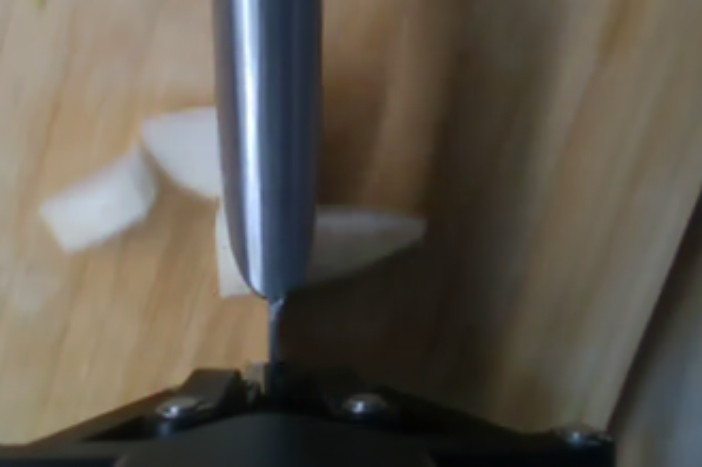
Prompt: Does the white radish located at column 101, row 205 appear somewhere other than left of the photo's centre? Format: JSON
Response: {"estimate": "no"}

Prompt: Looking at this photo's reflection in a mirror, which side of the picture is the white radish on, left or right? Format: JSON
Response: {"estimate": "right"}

